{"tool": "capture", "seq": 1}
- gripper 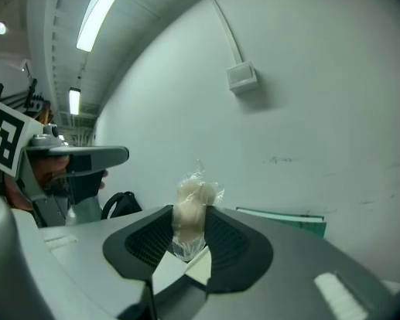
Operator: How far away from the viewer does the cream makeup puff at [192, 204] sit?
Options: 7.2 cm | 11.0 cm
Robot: 11.0 cm
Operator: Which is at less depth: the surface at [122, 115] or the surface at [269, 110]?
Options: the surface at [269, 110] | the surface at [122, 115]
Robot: the surface at [269, 110]
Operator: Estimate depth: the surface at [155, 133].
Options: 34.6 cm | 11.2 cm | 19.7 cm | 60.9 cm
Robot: 60.9 cm
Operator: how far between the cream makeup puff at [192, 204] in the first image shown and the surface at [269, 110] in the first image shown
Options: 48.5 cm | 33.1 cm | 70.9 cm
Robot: 33.1 cm
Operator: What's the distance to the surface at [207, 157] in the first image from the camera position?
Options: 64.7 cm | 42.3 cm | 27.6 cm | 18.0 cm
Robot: 42.3 cm
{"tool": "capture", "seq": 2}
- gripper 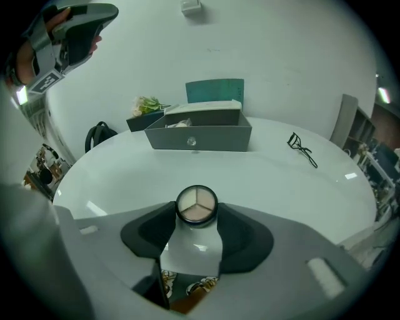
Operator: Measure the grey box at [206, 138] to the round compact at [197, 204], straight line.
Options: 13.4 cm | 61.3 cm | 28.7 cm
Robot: 13.4 cm
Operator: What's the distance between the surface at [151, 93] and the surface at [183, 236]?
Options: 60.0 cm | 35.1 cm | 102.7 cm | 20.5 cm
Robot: 60.0 cm
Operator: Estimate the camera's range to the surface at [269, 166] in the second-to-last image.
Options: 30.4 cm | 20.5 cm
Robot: 30.4 cm
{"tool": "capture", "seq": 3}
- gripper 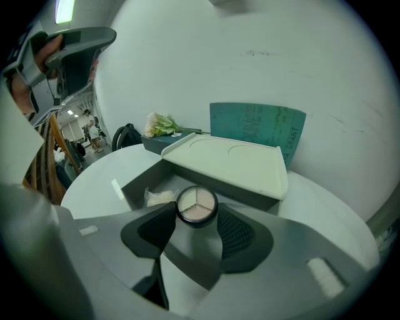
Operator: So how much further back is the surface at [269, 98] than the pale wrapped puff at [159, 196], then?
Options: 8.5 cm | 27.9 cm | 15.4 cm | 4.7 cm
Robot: 4.7 cm
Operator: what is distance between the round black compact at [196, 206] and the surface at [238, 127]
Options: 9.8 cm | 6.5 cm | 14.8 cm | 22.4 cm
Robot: 22.4 cm
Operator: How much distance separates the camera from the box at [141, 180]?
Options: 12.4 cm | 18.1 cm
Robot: 18.1 cm
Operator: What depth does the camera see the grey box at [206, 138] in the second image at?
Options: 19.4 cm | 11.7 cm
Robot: 19.4 cm
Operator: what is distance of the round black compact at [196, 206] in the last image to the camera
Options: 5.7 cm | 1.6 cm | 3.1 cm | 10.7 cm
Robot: 10.7 cm
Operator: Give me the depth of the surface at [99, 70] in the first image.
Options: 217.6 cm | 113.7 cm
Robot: 113.7 cm
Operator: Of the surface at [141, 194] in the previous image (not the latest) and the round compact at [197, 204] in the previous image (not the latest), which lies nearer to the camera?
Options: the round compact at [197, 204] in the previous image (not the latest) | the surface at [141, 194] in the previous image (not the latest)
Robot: the round compact at [197, 204] in the previous image (not the latest)
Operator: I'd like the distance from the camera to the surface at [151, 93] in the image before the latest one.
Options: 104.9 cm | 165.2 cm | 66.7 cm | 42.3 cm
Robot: 42.3 cm
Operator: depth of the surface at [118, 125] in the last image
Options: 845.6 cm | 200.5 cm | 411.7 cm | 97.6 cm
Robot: 97.6 cm
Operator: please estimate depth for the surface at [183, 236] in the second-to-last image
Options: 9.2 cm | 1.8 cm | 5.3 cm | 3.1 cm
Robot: 9.2 cm
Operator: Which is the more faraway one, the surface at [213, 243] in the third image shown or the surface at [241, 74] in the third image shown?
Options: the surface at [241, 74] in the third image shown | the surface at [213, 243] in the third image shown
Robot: the surface at [241, 74] in the third image shown
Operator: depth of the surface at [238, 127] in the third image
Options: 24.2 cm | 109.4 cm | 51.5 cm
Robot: 24.2 cm
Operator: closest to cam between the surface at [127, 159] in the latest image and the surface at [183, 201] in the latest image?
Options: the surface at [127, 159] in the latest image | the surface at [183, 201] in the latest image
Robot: the surface at [183, 201] in the latest image
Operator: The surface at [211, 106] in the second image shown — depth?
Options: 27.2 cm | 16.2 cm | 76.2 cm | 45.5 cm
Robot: 27.2 cm
